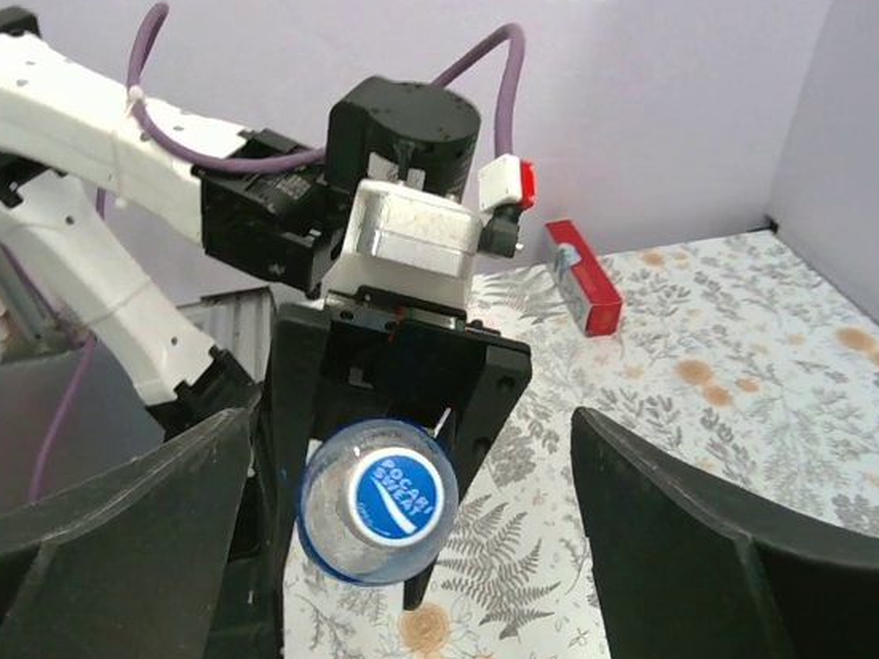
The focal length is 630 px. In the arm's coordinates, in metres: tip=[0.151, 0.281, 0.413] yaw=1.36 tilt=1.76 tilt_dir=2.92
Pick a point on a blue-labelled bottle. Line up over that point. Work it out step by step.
Blue-labelled bottle: at (376, 509)
Where the gripper would land: (421, 543)
Error right in the picture ≈ -0.013 m
Error up in the picture ≈ 0.007 m
Picture right, in the arm's axes = (cos(yaw), sin(yaw)) = (cos(1.36), sin(1.36)) = (0.209, 0.978)
Picture up, in the arm's axes = (-sin(yaw), cos(yaw)) = (-0.978, 0.209)
Move = error right · picture right + error up · picture up = -0.013 · (0.209, 0.978) + 0.007 · (-0.978, 0.209) = (-0.010, -0.011) m
Target = tip + move = (0.151, 0.281) + (-0.010, -0.011) = (0.141, 0.270) m
Length of the move = √((-0.010)² + (-0.011)²) = 0.015 m
Lined up before moving (within 0.02 m)? 0.015 < 0.02, so yes
